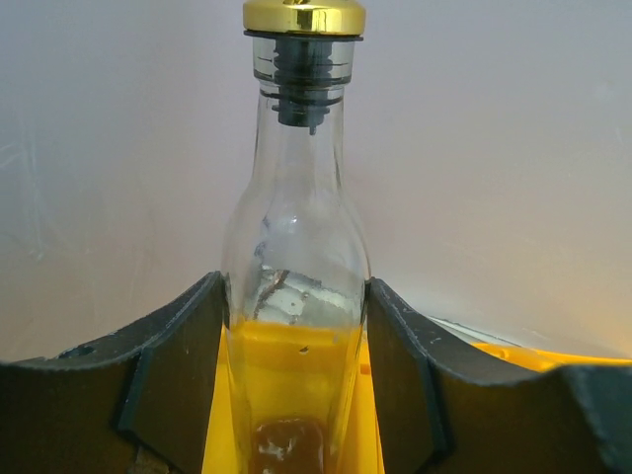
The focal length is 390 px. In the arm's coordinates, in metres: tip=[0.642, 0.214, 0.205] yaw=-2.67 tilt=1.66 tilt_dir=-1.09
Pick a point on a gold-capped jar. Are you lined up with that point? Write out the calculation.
Gold-capped jar: at (308, 17)
Going straight down, the gripper lands at: (299, 285)
Error right in the picture ≈ -0.008 m (measured parallel to the ground, though from here the point appears right of the landing spot)
Error up in the picture ≈ 0.007 m
Picture right, in the arm's axes = (cos(yaw), sin(yaw)) = (cos(-2.67), sin(-2.67)) = (-0.891, -0.454)
Picture up, in the arm's axes = (-sin(yaw), cos(yaw)) = (0.454, -0.891)
Move = error right · picture right + error up · picture up = -0.008 · (-0.891, -0.454) + 0.007 · (0.454, -0.891) = (0.010, -0.003) m
Target = tip + move = (0.642, 0.214) + (0.010, -0.003) = (0.652, 0.211) m
Distance to move = √(0.010² + (-0.003)²) = 0.010 m
Lined up (within 0.02 m)? 0.010 < 0.02, so yes
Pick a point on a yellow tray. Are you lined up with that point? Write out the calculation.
Yellow tray: at (362, 449)
Going straight down, the gripper lands at: (299, 285)
Error right in the picture ≈ 0.044 m
Error up in the picture ≈ -0.029 m
Picture right, in the arm's axes = (cos(yaw), sin(yaw)) = (cos(-2.67), sin(-2.67)) = (-0.891, -0.454)
Picture up, in the arm's axes = (-sin(yaw), cos(yaw)) = (0.454, -0.891)
Move = error right · picture right + error up · picture up = 0.044 · (-0.891, -0.454) + (-0.029) · (0.454, -0.891) = (-0.052, 0.006) m
Target = tip + move = (0.642, 0.214) + (-0.052, 0.006) = (0.590, 0.220) m
Distance to move = √((-0.052)² + 0.006²) = 0.052 m
Lined up (within 0.02 m)? 0.052 ≥ 0.02, so no
